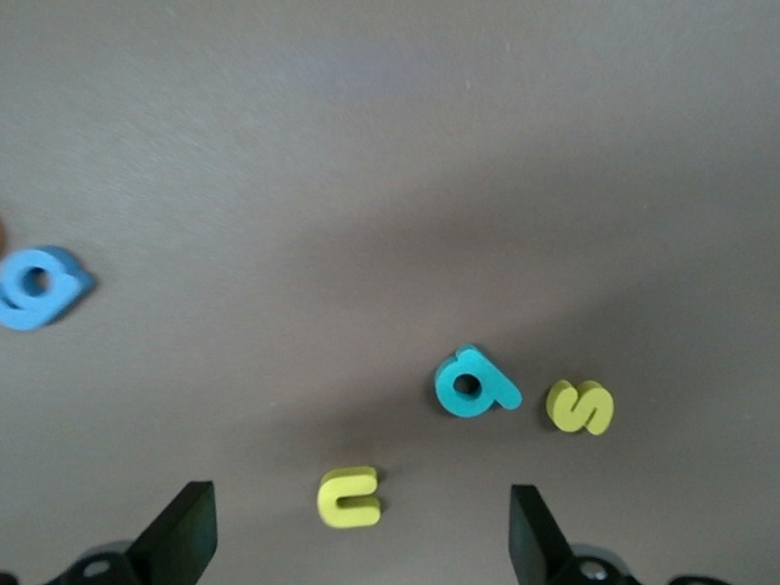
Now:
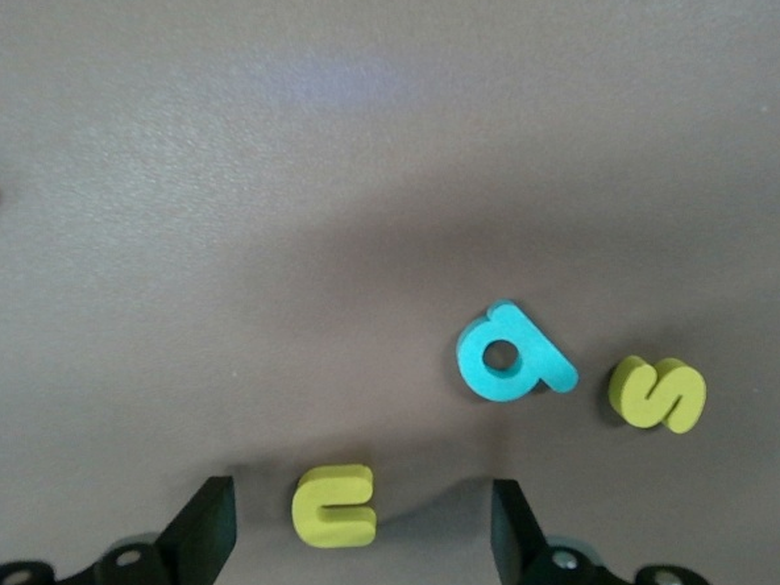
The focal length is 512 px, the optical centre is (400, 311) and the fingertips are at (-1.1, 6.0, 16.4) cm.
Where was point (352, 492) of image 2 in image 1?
[362, 486]
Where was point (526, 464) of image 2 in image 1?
[487, 461]
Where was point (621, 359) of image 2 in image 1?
[553, 383]
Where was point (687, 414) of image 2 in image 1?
[600, 421]
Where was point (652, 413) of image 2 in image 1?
[576, 421]
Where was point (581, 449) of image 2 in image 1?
[527, 449]
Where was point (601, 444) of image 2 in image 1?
[540, 445]
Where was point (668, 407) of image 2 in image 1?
[587, 417]
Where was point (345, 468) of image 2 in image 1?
[356, 469]
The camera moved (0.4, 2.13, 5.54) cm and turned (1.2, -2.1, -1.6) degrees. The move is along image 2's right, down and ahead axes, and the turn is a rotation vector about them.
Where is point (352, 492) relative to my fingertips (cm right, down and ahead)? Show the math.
Match in image 1: (362, 486)
Lens distortion: small
Without the rotation = (362, 486) rotated by (-1.2, 2.1, 1.6) degrees = (376, 497)
Parallax in x = 376 - 352 = 24 px
Pixels from centre = 376 - 400 = -24 px
Depth = (focal length · move right - pixels from centre · move ahead) / parallax = (512 · 0.4 - (-24) · 5.54) / 24 = (204.8 - (-132.96)) / 24 = 337.76 / 24 = 14.1 cm
Right of the camera = (x - centre x) · depth / focal length = (352 - 400) · 14.1 / 512 = -1.3 cm
Down from the camera = (y - centre y) · depth / focal length = (492 - 311) · 14.1 / 512 = 5.0 cm
From the fingertips = (right, down, depth) - fingertips = (-1.3, 5.0, 14.1) - (-1.1, 6.0, 16.4) = (-0.2, -1.0, -2.3) cm
Between the fingers? maybe
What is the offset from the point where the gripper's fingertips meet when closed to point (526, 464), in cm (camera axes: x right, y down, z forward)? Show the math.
Match in image 1: (487, 461)
Lens distortion: small
Without the rotation = (487, 461) rotated by (-1.2, 2.1, 1.6) degrees = (503, 476)
Parallax in x = 503 - 526 = -23 px
Pixels from centre = 503 - 400 = 103 px
Depth = (focal length · move right - pixels from centre · move ahead) / parallax = (512 · 0.4 - 103 · 5.54) / (-23) = (204.8 - 570.62) / (-23) = -365.82 / (-23) = 15.9 cm
Right of the camera = (x - centre x) · depth / focal length = (526 - 400) · 15.9 / 512 = 3.9 cm
Down from the camera = (y - centre y) · depth / focal length = (464 - 311) · 15.9 / 512 = 4.8 cm
From the fingertips = (right, down, depth) - fingertips = (3.9, 4.8, 15.9) - (-1.1, 6.0, 16.4) = (5.0, -1.2, -0.5) cm
Between the fingers? no
